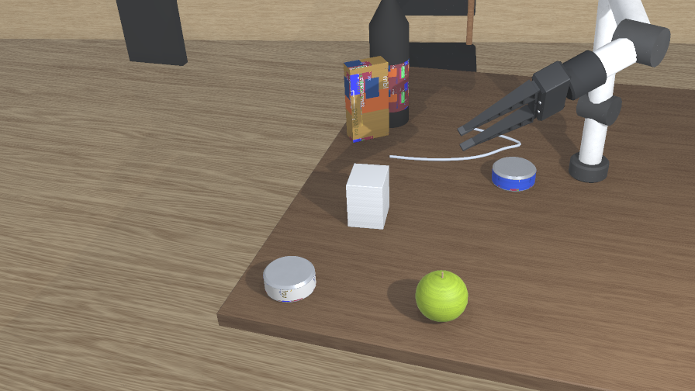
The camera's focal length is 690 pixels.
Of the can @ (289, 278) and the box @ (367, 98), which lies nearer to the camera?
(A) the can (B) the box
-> A
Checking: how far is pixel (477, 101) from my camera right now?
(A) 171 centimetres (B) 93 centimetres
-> A
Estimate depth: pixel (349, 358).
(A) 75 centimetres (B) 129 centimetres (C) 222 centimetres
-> C
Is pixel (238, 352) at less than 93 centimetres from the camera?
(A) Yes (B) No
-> B
